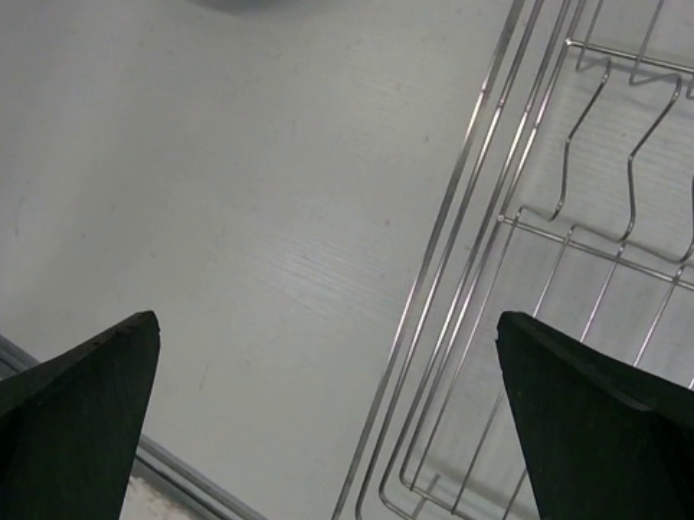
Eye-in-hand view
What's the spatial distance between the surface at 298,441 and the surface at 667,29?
Approx. 37.5 centimetres

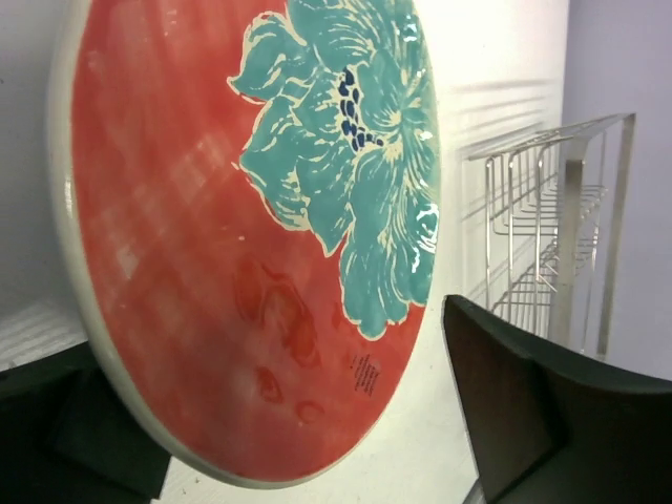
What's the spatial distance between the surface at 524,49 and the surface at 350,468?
Approx. 50.9 centimetres

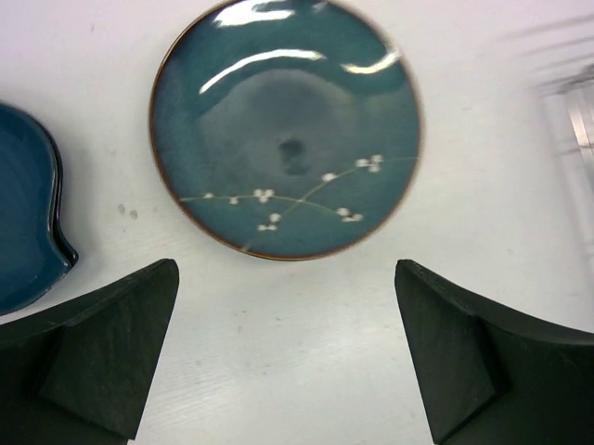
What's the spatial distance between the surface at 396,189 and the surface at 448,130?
Approx. 11.6 centimetres

